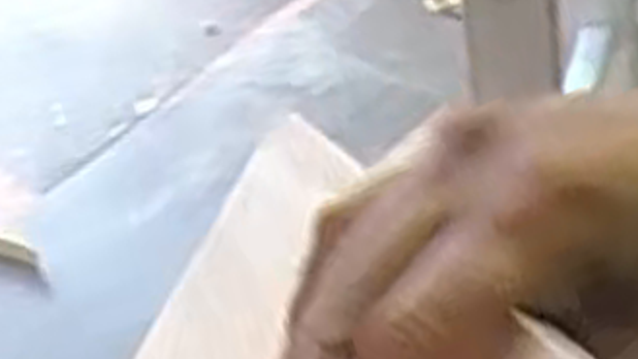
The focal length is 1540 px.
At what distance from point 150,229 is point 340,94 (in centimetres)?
31.1

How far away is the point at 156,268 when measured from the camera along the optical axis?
4.552 feet

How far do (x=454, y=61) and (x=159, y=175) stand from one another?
0.411m

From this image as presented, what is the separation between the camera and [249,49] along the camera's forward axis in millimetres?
1675

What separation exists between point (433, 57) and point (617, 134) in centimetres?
133.3

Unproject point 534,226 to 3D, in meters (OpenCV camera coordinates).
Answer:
(0.047, 0.010, 0.344)

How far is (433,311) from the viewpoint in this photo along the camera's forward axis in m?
0.343

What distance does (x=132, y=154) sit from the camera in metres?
1.483

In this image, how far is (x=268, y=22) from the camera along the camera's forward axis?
1.708m

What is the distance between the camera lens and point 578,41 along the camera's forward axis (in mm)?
1383

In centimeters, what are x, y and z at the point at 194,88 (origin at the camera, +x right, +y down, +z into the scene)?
(-13.1, -9.7, 163.0)

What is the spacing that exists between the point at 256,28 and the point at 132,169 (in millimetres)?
312

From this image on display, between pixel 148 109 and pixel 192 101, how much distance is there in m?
0.048

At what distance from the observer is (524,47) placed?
1046 mm

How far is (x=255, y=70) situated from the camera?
164.1cm

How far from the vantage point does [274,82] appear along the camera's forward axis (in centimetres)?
162.6

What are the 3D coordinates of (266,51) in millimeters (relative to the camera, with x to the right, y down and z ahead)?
(-57, -139, 1675)
